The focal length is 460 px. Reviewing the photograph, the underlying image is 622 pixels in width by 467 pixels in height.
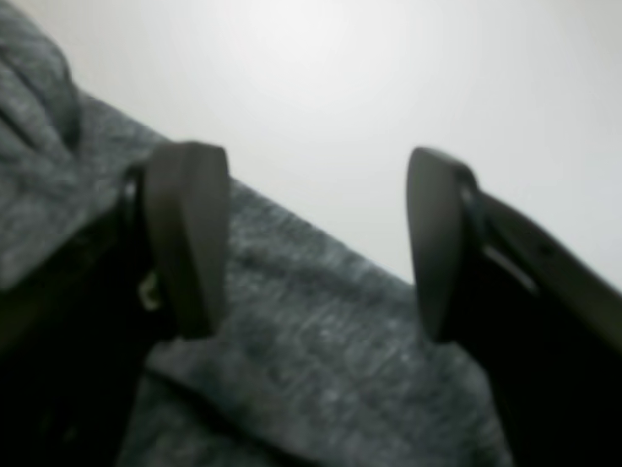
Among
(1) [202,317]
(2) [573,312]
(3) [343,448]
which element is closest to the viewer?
(2) [573,312]

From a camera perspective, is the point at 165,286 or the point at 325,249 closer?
the point at 165,286

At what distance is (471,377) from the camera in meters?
0.137

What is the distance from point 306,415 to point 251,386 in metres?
0.019

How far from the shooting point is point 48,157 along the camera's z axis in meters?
0.135

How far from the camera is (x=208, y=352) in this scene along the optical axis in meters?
0.142

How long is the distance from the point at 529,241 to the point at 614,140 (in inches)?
4.73

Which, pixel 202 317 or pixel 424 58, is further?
pixel 424 58

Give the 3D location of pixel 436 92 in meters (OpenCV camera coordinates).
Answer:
(0.046, -0.052, 0.167)

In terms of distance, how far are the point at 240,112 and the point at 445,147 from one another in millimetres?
75

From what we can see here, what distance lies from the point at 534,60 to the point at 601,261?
7.7cm

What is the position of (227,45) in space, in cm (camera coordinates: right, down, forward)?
(-3.1, -7.0, 17.0)

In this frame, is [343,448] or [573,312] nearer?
[573,312]

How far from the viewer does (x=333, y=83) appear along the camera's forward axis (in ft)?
0.551

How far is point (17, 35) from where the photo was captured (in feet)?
0.466

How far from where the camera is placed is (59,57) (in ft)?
0.475

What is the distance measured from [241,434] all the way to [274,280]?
46mm

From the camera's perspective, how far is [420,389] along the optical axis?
0.140 meters

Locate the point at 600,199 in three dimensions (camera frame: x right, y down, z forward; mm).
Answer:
(103, -12, 162)

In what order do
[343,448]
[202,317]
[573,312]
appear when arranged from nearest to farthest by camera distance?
[573,312]
[202,317]
[343,448]

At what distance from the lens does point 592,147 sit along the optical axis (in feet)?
0.539

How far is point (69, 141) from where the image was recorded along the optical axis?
139mm
